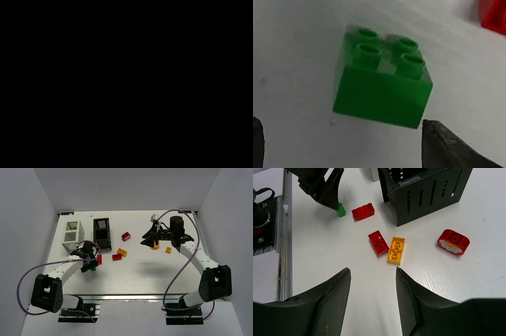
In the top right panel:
1. depth of the small dark green lego near (385, 76)
Round it. Tell me briefly.
The z-distance from the camera to the small dark green lego near (385, 76) is 15cm.
2. What width must the gripper clear to close on the small dark green lego near (385, 76)? Round it. Tell me briefly.
Measured across, the small dark green lego near (385, 76) comes to 3cm.
